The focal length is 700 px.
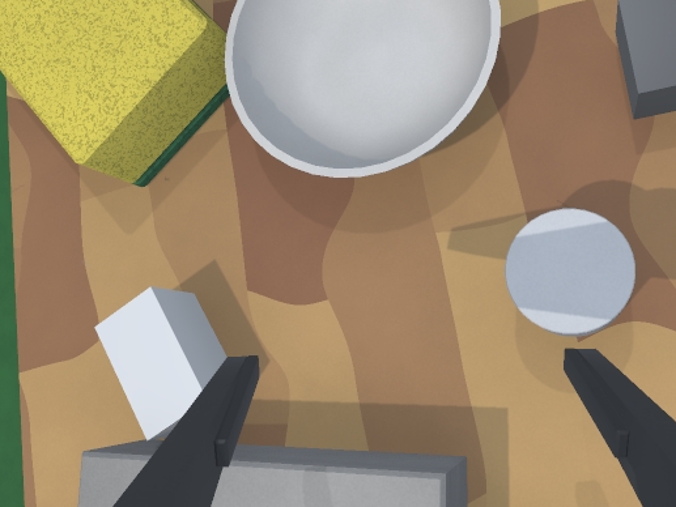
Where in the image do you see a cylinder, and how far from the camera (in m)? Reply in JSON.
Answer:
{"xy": [570, 272], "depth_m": 0.193}

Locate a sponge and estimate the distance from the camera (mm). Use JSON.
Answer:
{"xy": [94, 43], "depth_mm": 254}

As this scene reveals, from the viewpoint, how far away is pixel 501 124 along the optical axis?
0.239 m

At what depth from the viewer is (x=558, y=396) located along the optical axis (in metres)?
0.220

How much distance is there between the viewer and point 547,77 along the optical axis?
23.6 centimetres

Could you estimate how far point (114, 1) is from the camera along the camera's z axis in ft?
0.833

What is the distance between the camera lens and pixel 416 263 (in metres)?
0.242

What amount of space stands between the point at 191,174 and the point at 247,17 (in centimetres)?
6.5

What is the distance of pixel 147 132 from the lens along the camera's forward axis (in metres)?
0.261

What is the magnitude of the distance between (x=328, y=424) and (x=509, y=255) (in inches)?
3.59

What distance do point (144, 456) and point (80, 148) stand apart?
0.353ft

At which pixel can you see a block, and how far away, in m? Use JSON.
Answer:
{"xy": [305, 501], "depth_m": 0.205}

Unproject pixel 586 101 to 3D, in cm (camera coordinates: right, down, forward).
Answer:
(8.4, -5.1, 23.0)

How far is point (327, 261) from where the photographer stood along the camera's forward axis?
0.254 meters

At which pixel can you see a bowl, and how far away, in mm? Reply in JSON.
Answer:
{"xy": [361, 46], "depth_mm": 257}

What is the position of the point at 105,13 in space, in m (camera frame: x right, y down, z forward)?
(-0.083, -0.086, 0.254)

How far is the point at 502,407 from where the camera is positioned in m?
0.226
